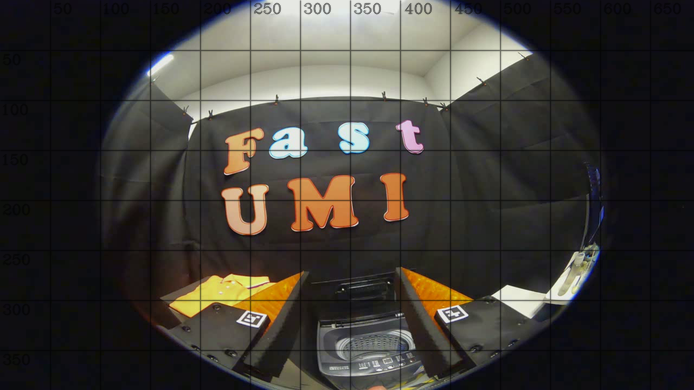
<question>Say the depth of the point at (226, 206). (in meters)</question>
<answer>0.836 metres or so.</answer>
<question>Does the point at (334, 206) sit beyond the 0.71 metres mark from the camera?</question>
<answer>yes</answer>
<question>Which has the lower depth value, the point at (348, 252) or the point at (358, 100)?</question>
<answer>The point at (348, 252) is in front.</answer>
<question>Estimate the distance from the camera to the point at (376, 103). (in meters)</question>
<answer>The point at (376, 103) sits about 1.095 metres away.</answer>
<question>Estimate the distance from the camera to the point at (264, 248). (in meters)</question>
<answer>Estimated at 0.855 metres.</answer>
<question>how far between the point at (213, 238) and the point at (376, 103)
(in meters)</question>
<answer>Close to 1.536 metres.</answer>
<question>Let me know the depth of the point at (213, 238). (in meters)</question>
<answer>Roughly 0.803 metres from the viewpoint.</answer>
